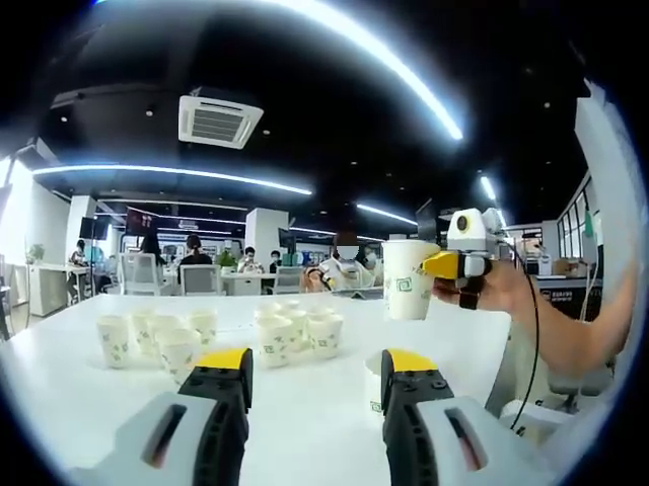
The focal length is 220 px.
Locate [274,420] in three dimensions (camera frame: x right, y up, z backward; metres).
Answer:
(-0.057, -0.198, -0.194)

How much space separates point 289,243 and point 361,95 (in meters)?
3.034

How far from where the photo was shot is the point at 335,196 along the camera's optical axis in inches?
190.25

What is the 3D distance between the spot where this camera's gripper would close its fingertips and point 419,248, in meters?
0.140

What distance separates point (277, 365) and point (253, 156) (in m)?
3.497

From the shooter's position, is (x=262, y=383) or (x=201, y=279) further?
(x=201, y=279)

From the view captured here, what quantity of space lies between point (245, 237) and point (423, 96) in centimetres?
569.4

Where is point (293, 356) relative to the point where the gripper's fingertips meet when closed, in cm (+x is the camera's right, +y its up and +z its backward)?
(-5.4, -15.4, -26.7)

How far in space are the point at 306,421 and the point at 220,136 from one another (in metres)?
2.869

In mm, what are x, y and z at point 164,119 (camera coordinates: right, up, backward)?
(-2067, 1776, -1811)

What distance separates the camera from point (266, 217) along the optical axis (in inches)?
232.07

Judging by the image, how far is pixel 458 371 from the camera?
281 mm

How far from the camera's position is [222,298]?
1.013 meters

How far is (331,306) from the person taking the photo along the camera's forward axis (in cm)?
96.4

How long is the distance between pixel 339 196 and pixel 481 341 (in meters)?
4.702

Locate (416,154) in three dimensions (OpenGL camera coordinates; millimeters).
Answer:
(1491, 1587, -2879)

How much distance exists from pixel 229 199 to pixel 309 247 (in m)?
2.566

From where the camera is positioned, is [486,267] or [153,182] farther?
[153,182]

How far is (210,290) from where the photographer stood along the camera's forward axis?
2012 millimetres

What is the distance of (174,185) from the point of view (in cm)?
389.9

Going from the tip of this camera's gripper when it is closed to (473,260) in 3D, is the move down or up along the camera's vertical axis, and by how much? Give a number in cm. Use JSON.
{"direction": "up", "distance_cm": 4.4}

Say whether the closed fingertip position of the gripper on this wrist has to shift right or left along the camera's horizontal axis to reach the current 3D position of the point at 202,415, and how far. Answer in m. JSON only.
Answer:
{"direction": "left", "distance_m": 0.041}

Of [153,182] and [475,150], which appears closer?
[475,150]

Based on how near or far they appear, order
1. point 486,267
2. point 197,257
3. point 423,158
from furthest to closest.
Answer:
1. point 423,158
2. point 197,257
3. point 486,267

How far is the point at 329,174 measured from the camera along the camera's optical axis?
3.804 meters

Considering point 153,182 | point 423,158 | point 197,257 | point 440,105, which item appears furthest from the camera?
point 153,182

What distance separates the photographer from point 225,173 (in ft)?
11.731
